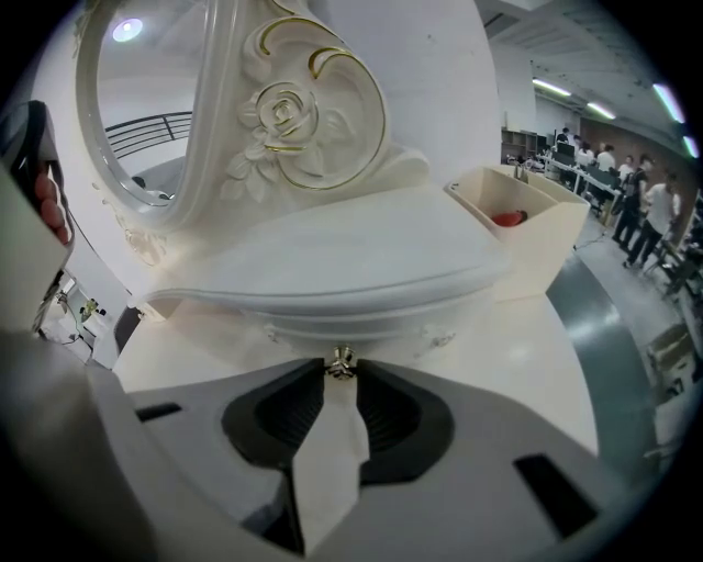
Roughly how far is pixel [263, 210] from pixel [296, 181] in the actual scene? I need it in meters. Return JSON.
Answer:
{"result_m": 0.06}
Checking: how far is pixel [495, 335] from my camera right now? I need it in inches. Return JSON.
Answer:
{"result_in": 5}
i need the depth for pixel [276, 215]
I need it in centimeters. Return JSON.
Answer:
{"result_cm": 19}
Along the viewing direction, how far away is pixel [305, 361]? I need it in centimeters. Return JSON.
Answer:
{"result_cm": 10}
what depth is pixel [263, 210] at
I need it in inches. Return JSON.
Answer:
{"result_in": 7}
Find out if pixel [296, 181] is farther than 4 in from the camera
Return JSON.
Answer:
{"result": true}
